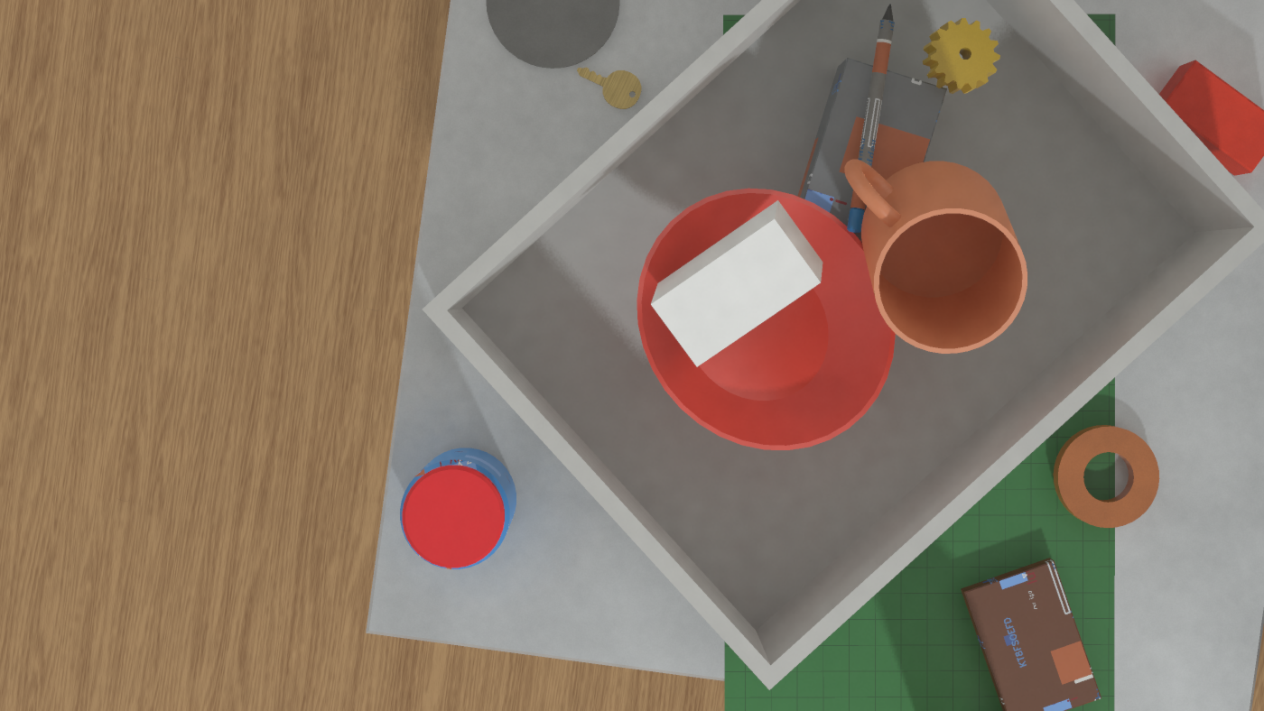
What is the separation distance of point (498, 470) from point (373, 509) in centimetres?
70.9

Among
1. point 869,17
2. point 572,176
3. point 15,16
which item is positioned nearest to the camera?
point 572,176

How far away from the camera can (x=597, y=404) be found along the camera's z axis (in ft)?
6.000

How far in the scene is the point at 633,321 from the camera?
1.828 metres

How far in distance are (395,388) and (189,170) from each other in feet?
0.839

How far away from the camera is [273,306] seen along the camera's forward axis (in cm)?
245.0

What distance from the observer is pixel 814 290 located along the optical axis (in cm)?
174.9

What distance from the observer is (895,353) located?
182.9 centimetres

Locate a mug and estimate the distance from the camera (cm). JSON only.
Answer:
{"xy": [940, 257], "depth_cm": 173.3}

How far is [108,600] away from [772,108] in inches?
35.69

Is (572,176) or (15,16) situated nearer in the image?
(572,176)

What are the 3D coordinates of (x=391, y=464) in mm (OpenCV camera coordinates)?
(-154, 70, 1832)

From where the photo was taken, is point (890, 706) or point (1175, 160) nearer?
point (1175, 160)

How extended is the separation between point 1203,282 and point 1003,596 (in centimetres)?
26.7

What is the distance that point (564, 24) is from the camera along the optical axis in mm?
1822

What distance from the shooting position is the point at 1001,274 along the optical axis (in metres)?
1.706

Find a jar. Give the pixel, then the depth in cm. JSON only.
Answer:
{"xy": [459, 508], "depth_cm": 168.3}

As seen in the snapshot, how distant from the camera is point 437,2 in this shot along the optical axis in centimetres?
244.4

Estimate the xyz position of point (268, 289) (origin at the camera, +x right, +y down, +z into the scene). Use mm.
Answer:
(-311, -57, 2449)
